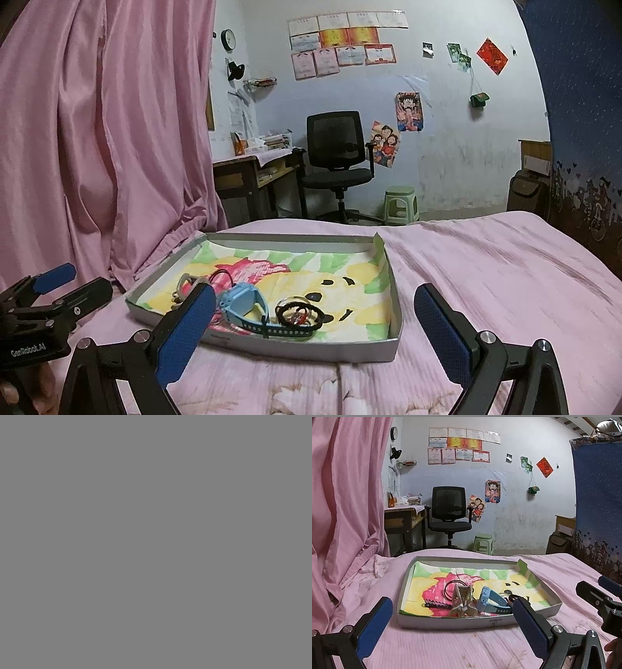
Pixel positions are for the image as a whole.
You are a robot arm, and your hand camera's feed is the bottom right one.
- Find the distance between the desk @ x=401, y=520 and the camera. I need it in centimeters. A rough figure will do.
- 93 cm, roughly.
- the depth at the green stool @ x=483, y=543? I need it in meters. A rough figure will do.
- About 2.05 m.
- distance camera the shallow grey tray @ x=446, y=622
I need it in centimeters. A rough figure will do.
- 20 cm.
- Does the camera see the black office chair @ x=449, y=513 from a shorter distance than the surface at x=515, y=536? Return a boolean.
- true
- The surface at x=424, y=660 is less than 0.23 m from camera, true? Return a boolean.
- true
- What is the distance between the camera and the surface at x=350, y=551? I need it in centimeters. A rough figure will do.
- It's 55 cm away.
